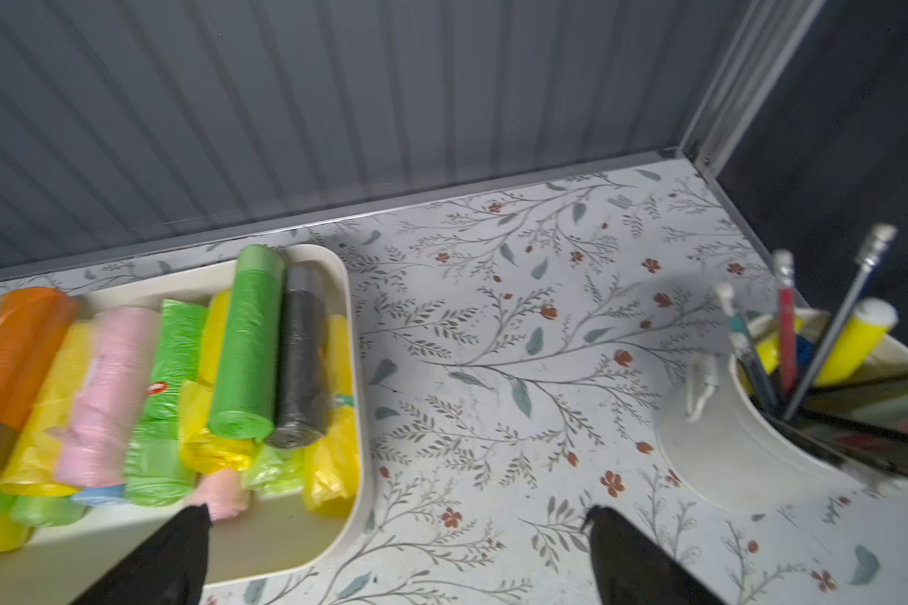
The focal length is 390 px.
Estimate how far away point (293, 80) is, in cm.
39.3
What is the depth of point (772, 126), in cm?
41.1
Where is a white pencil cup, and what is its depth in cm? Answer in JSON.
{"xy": [734, 461], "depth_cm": 24.1}
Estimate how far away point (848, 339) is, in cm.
21.3
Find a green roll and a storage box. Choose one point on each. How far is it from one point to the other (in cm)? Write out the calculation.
Green roll: at (242, 413), depth ≈ 25.0 cm
Storage box: at (276, 529), depth ≈ 30.0 cm
Gap across the image ≈ 9.8 cm
Depth gap = 30.0 − 25.0 = 5.0 cm
Total distance = √(gap across the image² + depth gap²) = √(9.8² + 5.0²) = 11.0 cm
